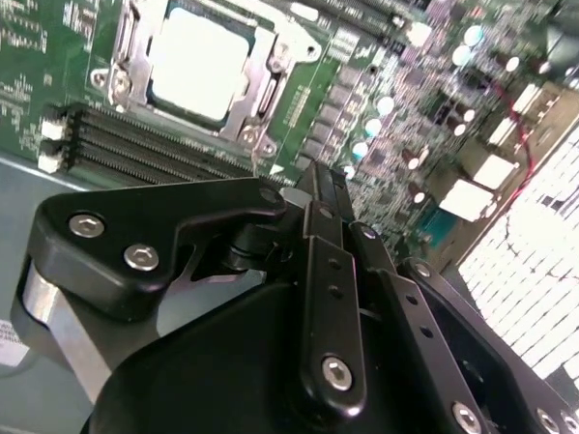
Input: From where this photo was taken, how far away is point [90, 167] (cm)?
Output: 21.8
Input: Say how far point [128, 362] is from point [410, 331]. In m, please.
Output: 0.056
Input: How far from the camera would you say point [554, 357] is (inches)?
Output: 5.5
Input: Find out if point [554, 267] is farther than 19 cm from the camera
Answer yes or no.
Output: no
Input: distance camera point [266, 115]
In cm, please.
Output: 19.9
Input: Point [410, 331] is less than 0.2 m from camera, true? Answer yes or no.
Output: yes
